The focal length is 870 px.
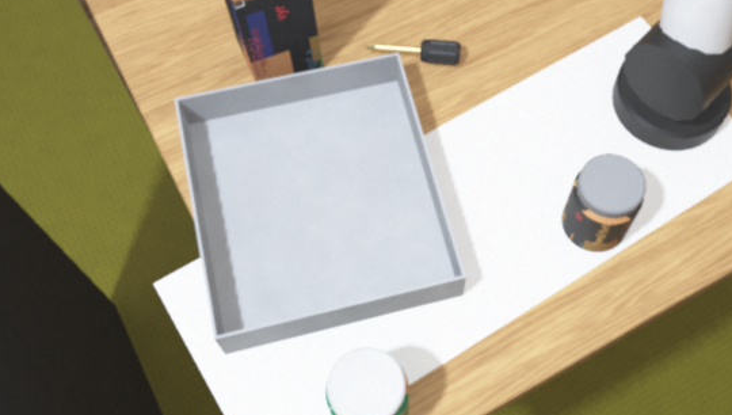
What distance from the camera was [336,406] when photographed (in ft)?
2.295

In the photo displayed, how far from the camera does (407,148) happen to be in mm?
900

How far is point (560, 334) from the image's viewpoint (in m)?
0.813

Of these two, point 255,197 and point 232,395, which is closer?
point 232,395

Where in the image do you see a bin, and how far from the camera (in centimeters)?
(315, 202), 87.8 centimeters

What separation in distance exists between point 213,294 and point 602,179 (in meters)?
0.371

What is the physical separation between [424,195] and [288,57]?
0.203 metres

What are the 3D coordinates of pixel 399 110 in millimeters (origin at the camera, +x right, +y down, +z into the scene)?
(35, -103, 919)

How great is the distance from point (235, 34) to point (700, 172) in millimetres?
519

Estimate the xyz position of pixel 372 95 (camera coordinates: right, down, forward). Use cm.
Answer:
(0.7, -11.9, 92.9)

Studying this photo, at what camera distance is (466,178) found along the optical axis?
88.6 centimetres

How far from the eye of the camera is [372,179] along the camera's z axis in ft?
2.908

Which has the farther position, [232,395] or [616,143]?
[616,143]

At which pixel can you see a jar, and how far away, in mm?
(368, 396), 701 mm

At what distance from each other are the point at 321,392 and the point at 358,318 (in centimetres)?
7.5

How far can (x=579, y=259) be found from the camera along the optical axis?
843 millimetres

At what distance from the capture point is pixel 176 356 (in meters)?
1.781

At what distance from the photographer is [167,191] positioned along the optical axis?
1.937 m

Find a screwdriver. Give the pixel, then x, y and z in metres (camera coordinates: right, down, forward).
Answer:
(426, 50), at (0.064, -0.168, 0.926)
